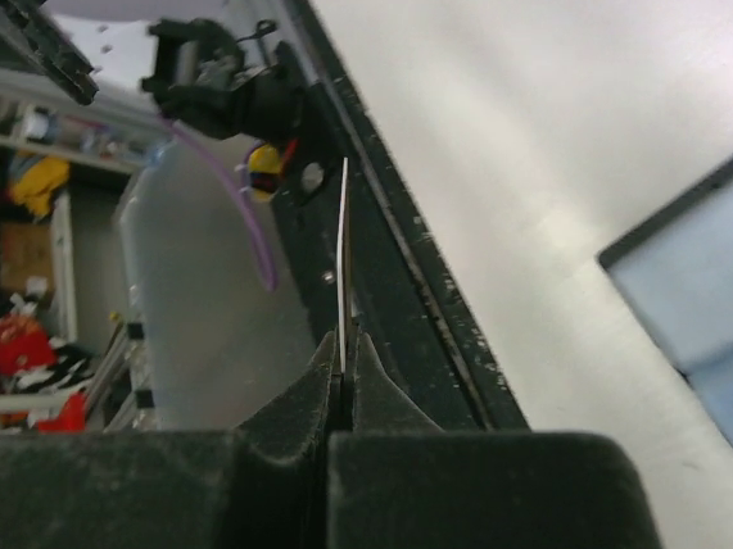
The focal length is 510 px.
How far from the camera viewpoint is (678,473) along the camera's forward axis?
240 mm

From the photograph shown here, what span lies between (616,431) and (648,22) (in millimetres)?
222

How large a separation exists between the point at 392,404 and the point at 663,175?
23.7 cm

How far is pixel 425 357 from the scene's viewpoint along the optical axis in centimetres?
36.7

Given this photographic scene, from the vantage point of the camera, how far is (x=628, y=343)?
0.263 m

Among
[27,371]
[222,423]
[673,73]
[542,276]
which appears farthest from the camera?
[27,371]

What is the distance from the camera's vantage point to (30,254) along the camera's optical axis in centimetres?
214.9

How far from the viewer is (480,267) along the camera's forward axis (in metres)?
0.339

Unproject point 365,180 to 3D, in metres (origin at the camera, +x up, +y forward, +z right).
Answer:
(0.082, 0.438, -0.001)

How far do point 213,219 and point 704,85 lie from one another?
0.544 metres

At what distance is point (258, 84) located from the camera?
0.465 meters

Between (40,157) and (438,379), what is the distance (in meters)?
2.691

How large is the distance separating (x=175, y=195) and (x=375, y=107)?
443 mm

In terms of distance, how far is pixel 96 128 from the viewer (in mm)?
749

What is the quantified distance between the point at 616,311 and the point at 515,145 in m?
0.124

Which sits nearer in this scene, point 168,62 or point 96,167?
point 168,62

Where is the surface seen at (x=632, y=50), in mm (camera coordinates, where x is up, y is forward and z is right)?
(125, 276, 148)

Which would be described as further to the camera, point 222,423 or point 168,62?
point 222,423

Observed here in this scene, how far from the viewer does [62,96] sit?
63.5 centimetres

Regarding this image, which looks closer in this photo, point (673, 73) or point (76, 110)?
point (673, 73)

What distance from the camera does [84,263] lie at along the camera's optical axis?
231.2 centimetres

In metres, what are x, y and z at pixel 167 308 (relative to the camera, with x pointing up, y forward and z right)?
(-0.050, 0.739, -0.291)

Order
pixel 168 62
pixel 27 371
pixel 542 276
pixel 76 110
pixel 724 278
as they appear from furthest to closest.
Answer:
pixel 27 371, pixel 76 110, pixel 168 62, pixel 542 276, pixel 724 278
